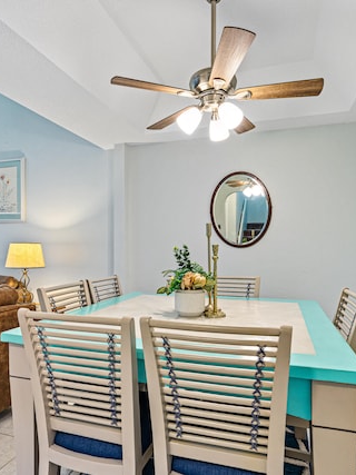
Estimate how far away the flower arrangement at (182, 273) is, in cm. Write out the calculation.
Opposite edges: (157, 288), (212, 288)
Actual size ≈ 29.3 cm
Size in pixels = 212 − 157 = 55 px
Focal length ≈ 350 px
Depth = focal length × actual size ÷ size in pixels = 350 × 29.3 ÷ 55 = 186.5 cm
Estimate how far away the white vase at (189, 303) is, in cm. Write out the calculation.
Opposite edges: (174, 303), (205, 303)
Actual size ≈ 16.5 cm
Size in pixels = 205 − 174 = 31 px
Depth = focal length × actual size ÷ size in pixels = 350 × 16.5 ÷ 31 = 186.3 cm
